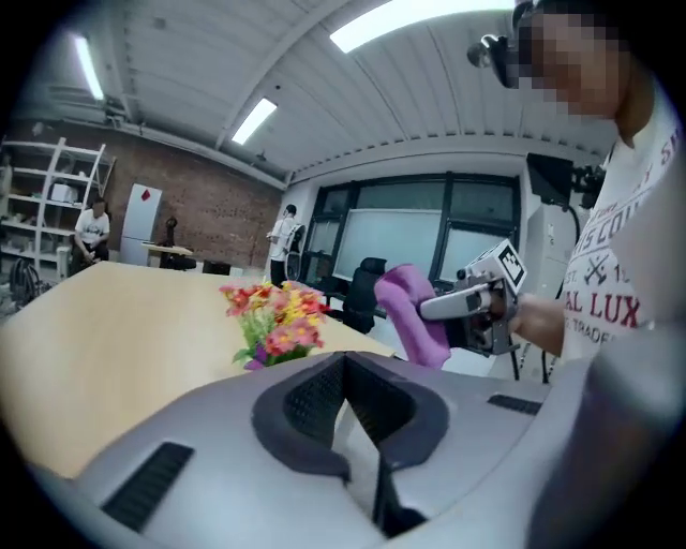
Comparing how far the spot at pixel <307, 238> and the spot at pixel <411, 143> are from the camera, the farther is the spot at pixel <307, 238>.
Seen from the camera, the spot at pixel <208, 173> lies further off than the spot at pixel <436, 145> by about 90 cm.
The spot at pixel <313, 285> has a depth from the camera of 341 cm.
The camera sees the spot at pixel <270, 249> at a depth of 413 cm.
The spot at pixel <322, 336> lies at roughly 53 cm from the camera.
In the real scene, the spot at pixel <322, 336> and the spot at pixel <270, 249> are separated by 416 cm, point to point.
